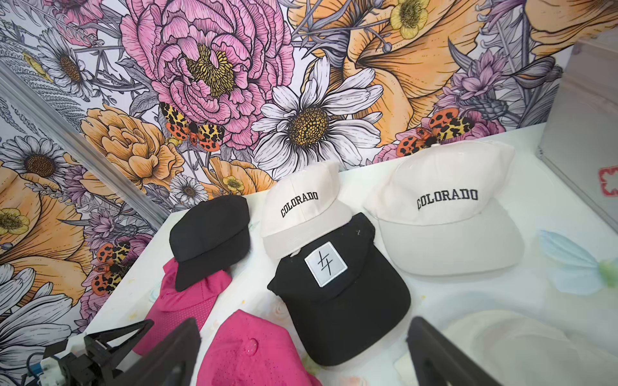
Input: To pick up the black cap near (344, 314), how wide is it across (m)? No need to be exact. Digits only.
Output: 0.17
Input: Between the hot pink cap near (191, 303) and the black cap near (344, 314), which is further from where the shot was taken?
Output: hot pink cap
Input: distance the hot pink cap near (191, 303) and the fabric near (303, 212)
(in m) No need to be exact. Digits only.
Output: 0.27
